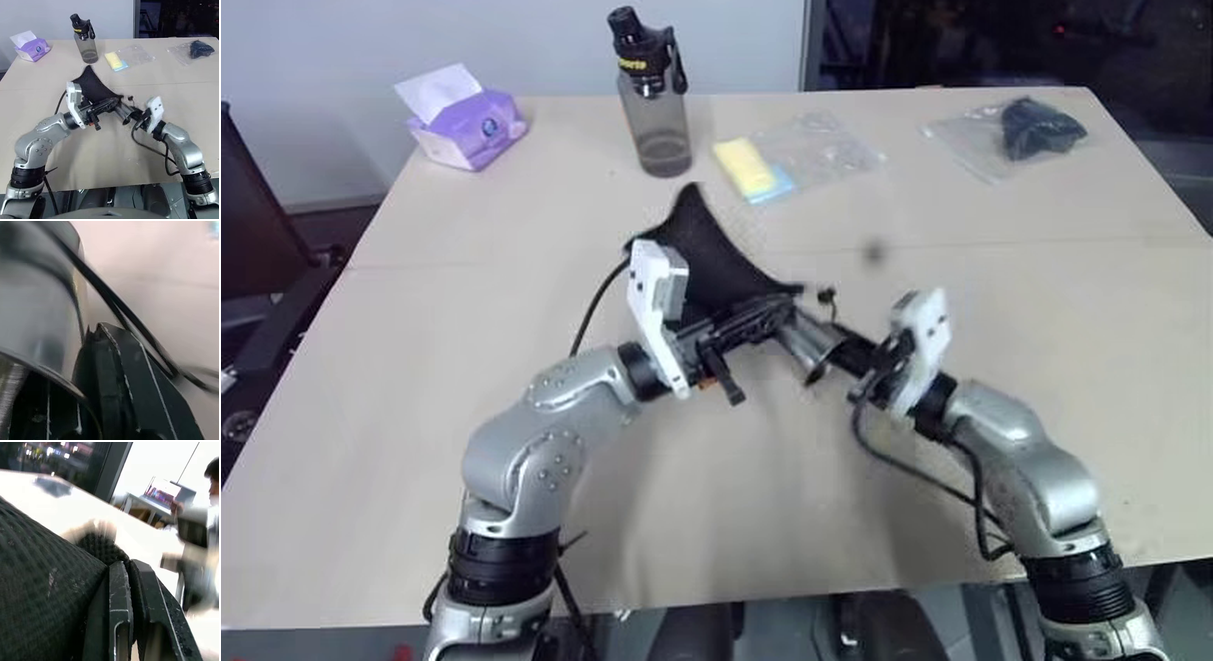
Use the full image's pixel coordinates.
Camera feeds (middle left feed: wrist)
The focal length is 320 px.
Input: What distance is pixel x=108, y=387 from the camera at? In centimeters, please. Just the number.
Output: 6.8
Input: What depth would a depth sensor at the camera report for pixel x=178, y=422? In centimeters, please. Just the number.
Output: 6.4
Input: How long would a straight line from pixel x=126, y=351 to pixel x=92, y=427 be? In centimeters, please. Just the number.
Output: 1.9
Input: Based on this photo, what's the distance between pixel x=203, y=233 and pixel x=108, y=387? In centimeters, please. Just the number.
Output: 32.2
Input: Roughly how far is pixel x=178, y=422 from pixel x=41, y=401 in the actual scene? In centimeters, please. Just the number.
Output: 2.6
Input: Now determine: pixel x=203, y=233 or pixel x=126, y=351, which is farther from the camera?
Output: pixel x=203, y=233
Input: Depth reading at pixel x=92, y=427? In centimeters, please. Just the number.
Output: 6.5
